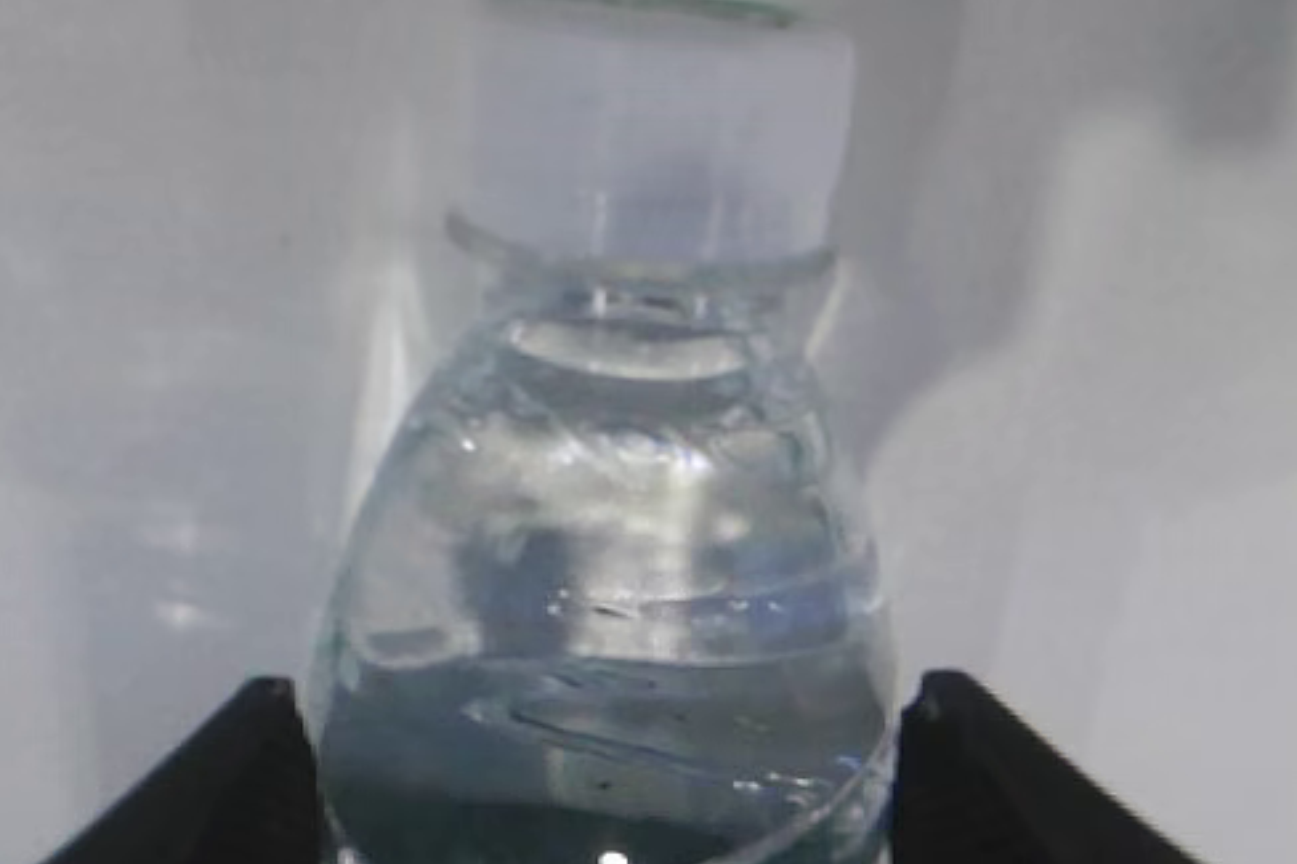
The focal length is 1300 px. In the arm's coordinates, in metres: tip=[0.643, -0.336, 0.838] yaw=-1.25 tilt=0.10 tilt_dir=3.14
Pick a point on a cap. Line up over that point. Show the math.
Cap: pixel (655, 107)
Where the gripper would land: (600, 710)
Offset right in the picture ≈ 0.005 m
Offset up in the picture ≈ 0.047 m
Picture right, in the arm's axes = (cos(yaw), sin(yaw)) = (cos(-1.25), sin(-1.25)) = (0.315, -0.949)
Picture up, in the arm's axes = (-sin(yaw), cos(yaw)) = (0.949, 0.315)
Move = offset right × picture right + offset up × picture up = 0.005 × (0.315, -0.949) + 0.047 × (0.949, 0.315) = (0.046, 0.010) m
Goal = tip + move = (0.643, -0.336) + (0.046, 0.010) = (0.689, -0.326) m
Distance to move = √(0.046² + 0.010²) = 0.047 m
Lined up before the move (within 0.02 m)? 0.047 ≥ 0.02, so no
